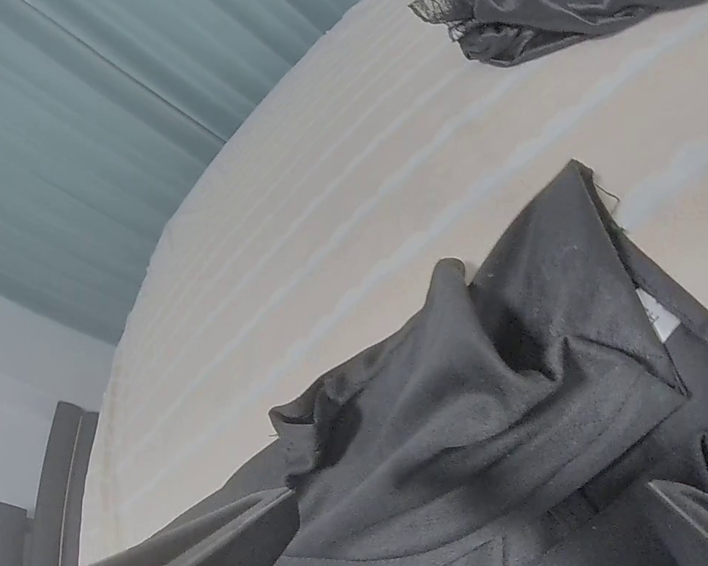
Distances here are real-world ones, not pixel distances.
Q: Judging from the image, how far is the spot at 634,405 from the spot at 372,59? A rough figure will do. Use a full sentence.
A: The real-world distance between the spot at 634,405 and the spot at 372,59 is approximately 54 cm.
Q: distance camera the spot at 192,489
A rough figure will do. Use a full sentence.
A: By my estimate, the spot at 192,489 is 32 cm from the camera.
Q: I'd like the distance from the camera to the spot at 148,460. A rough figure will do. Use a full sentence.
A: The camera is separated from the spot at 148,460 by 47 cm.
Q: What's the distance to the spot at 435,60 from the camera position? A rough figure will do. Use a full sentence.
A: The estimated depth of the spot at 435,60 from the camera is 34 cm.
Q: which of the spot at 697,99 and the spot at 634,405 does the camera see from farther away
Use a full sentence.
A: Comparing the spot at 697,99 with the spot at 634,405, the object at greater depth is the spot at 697,99.
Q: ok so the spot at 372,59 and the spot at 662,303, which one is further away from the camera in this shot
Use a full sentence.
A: Seen from the camera, of the spot at 372,59 and the spot at 662,303 the further one is the spot at 372,59.
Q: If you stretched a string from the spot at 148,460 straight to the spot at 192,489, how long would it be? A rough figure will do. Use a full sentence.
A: In the real scene, the spot at 148,460 and the spot at 192,489 are separated by 20 cm, point to point.
